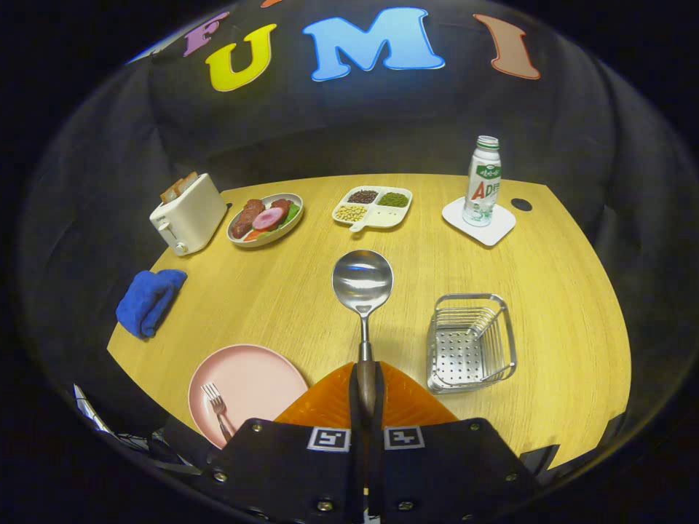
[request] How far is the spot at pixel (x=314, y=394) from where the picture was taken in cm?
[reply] 9.7
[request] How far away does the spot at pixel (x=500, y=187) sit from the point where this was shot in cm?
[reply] 51.9
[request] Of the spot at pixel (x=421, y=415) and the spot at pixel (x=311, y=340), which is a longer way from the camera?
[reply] spot at pixel (x=311, y=340)
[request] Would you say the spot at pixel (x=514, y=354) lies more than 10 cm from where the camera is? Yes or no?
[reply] Yes.
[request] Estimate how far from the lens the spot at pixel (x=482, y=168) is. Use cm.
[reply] 32.9
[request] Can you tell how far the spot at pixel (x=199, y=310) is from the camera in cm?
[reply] 37.7
